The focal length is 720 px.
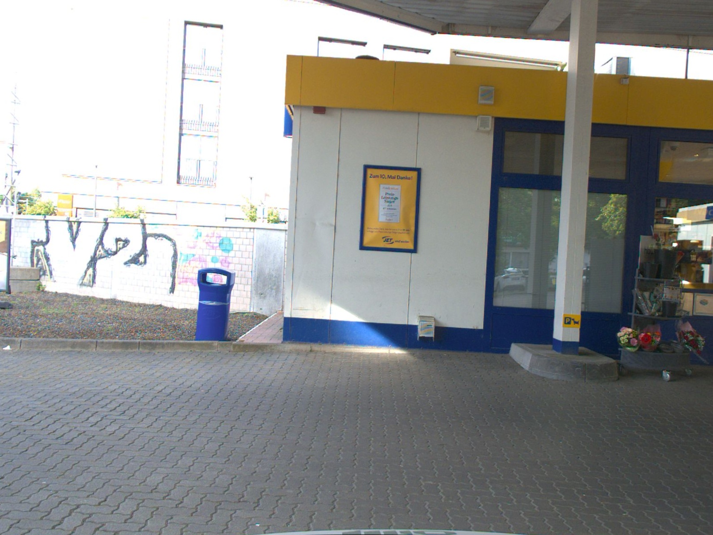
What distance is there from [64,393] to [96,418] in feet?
3.37

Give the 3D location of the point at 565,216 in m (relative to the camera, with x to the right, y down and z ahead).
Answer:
(2.53, -0.59, 8.70)

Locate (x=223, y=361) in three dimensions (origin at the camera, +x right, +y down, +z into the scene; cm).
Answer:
(-156, 106, 851)

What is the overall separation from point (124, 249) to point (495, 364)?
1072 cm

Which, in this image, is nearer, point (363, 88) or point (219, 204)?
point (363, 88)

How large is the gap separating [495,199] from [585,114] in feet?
5.09

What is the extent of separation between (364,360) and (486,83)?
3674 mm

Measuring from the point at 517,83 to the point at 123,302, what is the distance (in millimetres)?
10562

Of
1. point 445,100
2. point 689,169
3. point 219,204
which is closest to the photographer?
point 445,100

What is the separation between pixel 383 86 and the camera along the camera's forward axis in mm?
9130

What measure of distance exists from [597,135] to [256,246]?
7.14 meters

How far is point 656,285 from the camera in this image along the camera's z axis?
8.55 meters

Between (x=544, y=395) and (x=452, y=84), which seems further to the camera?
(x=452, y=84)

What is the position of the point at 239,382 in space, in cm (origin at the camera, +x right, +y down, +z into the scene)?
(-118, 112, 732)

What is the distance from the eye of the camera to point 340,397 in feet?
22.5

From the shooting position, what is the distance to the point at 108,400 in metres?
6.74

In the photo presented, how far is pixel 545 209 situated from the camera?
936 centimetres

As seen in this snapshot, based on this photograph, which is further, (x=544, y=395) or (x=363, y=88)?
(x=363, y=88)

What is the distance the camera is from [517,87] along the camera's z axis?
911 centimetres

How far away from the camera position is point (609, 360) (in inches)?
311

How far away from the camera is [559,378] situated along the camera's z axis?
788 cm

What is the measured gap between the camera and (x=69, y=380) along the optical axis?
24.9 ft

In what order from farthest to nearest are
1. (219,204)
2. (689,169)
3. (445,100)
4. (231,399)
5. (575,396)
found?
1. (219,204)
2. (689,169)
3. (445,100)
4. (575,396)
5. (231,399)
